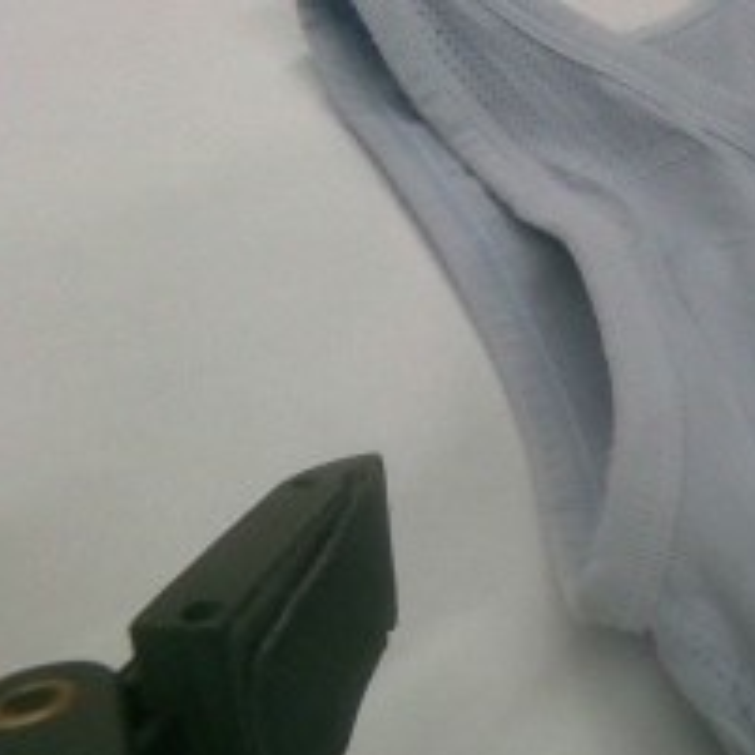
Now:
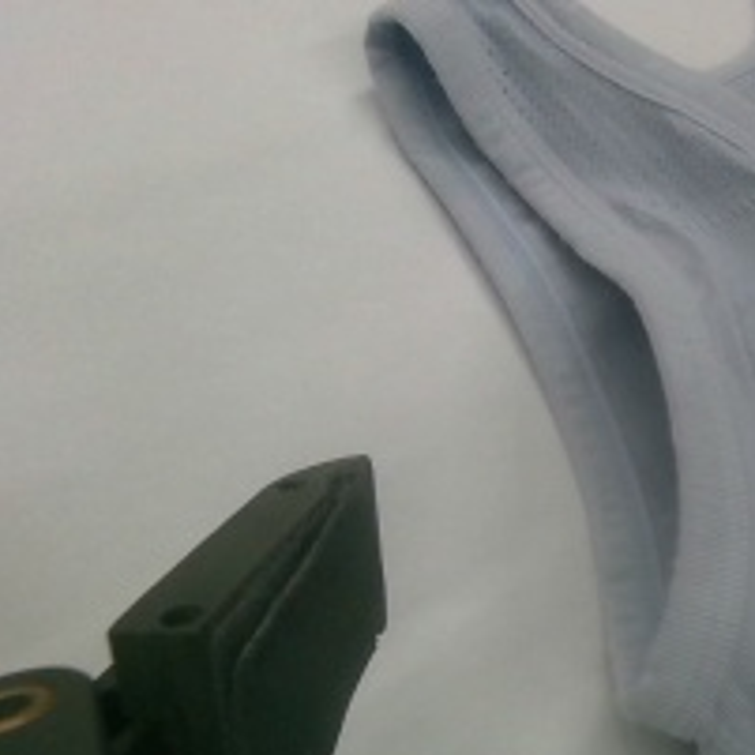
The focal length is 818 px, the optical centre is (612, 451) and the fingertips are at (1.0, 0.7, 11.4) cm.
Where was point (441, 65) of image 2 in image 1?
[375, 26]
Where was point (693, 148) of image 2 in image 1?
[620, 108]
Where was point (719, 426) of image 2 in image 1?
[651, 359]
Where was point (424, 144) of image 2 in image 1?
[359, 103]
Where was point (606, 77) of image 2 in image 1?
[537, 39]
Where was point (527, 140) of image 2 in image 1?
[461, 101]
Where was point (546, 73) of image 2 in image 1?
[479, 35]
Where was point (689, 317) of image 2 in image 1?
[622, 266]
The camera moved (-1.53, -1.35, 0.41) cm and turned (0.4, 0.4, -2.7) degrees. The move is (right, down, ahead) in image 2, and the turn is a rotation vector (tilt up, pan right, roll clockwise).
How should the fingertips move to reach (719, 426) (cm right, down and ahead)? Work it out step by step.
Same point in image 1: (651, 359)
Lens distortion: small
Corrected for the turn = (651, 359) rotated by (-0.4, -0.4, 2.7) degrees = (649, 367)
Shift in x = 649 - 719 = -70 px
Pixels from centre = 649 - 612 = 37 px
Depth = (focal length * move right - pixels from centre * move ahead) / shift = (818 * (-1.53) - 37 * 0.41) / (-70) = (-1251.54 - 15.17) / (-70) = -1266.71 / (-70) = 18.1 cm
Right of the camera = (x - centre x) * depth / focal length = (719 - 612) * 18.1 / 818 = 2.4 cm
Down from the camera = (y - centre y) * depth / focal length = (426 - 451) * 18.1 / 818 = -0.6 cm
From the fingertips = (right, down, depth) - fingertips = (2.4, -0.6, 18.1) - (1.0, 0.7, 11.4) = (1.4, -1.3, 6.7) cm
Would the fingertips close on that exact spot? no
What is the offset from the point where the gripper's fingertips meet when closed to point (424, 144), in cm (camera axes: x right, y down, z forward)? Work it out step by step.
Same point in image 1: (359, 103)
Lens distortion: small
Corrected for the turn = (359, 103) rotated by (-0.4, -0.4, 2.7) degrees = (370, 97)
Shift in x = 370 - 424 = -54 px
Pixels from centre = 370 - 612 = -242 px
Depth = (focal length * move right - pixels from centre * move ahead) / shift = (818 * (-1.53) - (-242) * 0.41) / (-54) = (-1251.54 - (-99.22)) / (-54) = -1152.32 / (-54) = 21.3 cm
Right of the camera = (x - centre x) * depth / focal length = (424 - 612) * 21.3 / 818 = -4.9 cm
Down from the camera = (y - centre y) * depth / focal length = (144 - 451) * 21.3 / 818 = -8.0 cm
From the fingertips = (right, down, depth) - fingertips = (-4.9, -8.0, 21.3) - (1.0, 0.7, 11.4) = (-5.9, -8.7, 9.9) cm
Would the fingertips close on that exact spot? no
